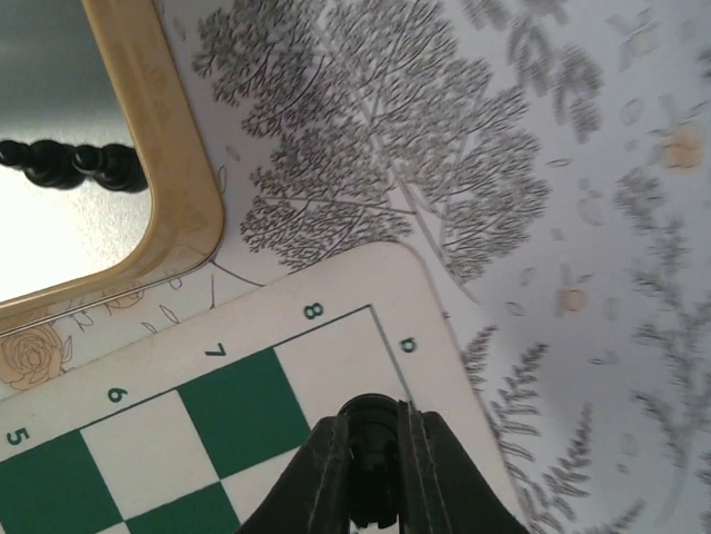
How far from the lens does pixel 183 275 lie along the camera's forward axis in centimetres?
16.7

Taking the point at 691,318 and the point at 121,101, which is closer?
the point at 121,101

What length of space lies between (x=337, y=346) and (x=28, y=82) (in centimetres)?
13.6

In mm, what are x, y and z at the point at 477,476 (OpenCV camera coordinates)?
(17, 29, 66)

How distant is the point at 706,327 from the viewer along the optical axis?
16.9 centimetres

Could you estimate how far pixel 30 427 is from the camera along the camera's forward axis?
0.552 feet

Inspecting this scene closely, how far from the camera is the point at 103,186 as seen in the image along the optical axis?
0.156m

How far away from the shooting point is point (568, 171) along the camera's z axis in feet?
0.545

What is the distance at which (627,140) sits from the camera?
16.6 centimetres

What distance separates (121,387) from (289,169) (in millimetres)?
96

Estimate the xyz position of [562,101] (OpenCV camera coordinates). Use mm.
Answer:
(73, -58, 165)

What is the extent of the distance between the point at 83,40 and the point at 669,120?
203mm

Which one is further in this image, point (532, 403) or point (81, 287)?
point (532, 403)

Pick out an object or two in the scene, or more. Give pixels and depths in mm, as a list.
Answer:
- board [232,401]: 169 mm

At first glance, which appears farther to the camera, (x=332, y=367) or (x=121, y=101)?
(x=332, y=367)

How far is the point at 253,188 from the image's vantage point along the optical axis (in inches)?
6.54

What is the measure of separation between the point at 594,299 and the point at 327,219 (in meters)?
0.100

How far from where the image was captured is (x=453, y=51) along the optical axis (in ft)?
0.538
